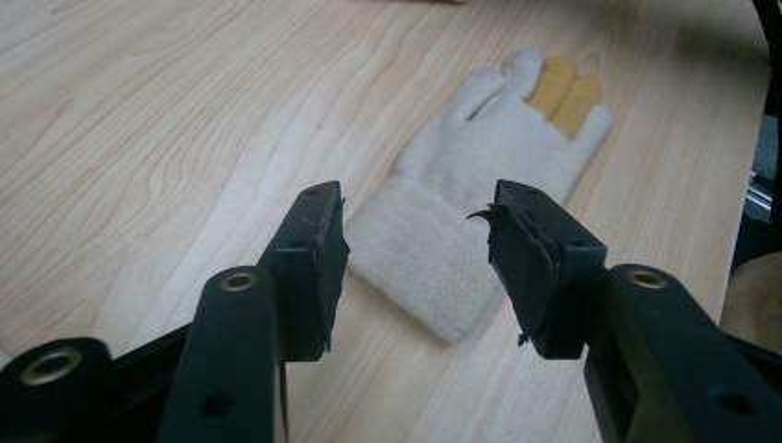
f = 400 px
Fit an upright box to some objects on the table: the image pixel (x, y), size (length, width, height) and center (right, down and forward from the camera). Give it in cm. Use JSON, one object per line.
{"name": "white knit glove", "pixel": [414, 239], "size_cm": [18.1, 8.0, 2.7], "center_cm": [5.3, -2.9, 21.2]}

